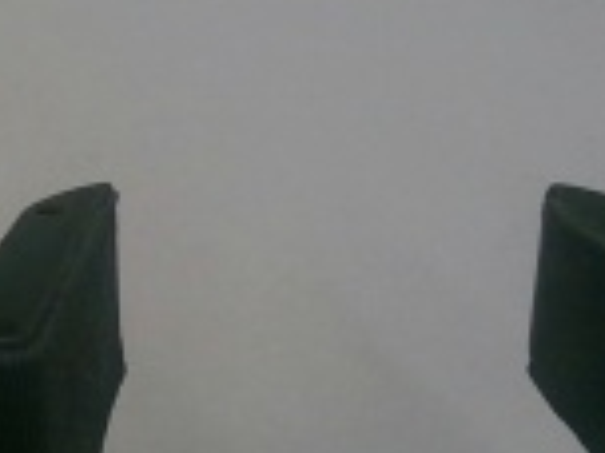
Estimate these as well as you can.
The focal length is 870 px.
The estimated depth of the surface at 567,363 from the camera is 101 millimeters.
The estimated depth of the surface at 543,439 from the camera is 194 millimeters.
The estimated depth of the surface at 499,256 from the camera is 230 millimeters.
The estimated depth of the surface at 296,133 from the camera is 250 millimeters.
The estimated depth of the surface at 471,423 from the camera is 193 millimeters.
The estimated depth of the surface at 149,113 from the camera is 244 millimeters.
